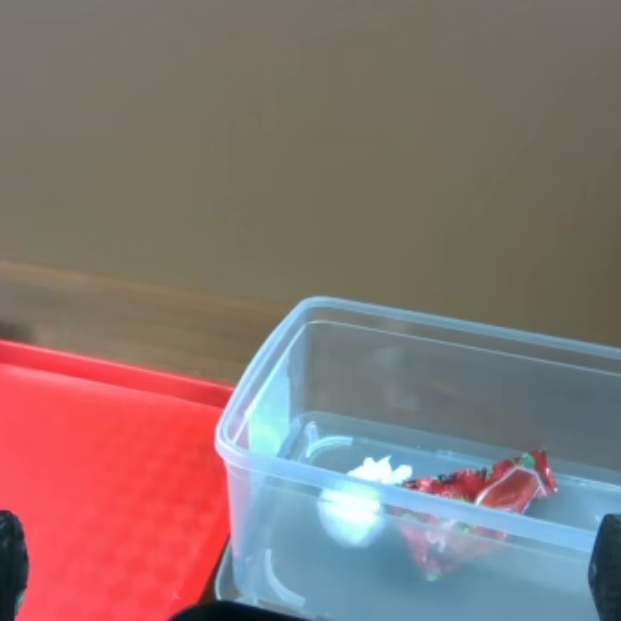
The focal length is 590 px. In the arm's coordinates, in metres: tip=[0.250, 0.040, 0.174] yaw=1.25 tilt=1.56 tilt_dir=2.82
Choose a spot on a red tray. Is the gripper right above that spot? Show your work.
Red tray: pixel (57, 436)
Spot straight below the gripper: below the picture
Gap right in the picture ≈ -0.157 m
Gap up in the picture ≈ 0.259 m
Picture right, in the arm's axes = (cos(yaw), sin(yaw)) = (cos(1.25), sin(1.25)) = (0.315, 0.949)
Picture up, in the arm's axes = (-sin(yaw), cos(yaw)) = (-0.949, 0.315)
Move = gap right × picture right + gap up × picture up = -0.157 × (0.315, 0.949) + 0.259 × (-0.949, 0.315) = (-0.295, -0.067) m
Goal = tip + move = (0.250, 0.040) + (-0.295, -0.067) = (-0.045, -0.027) m
Distance to move = √((-0.295)² + (-0.067)²) = 0.303 m
Lined up (within 0.02 m)? 0.303 ≥ 0.02, so no
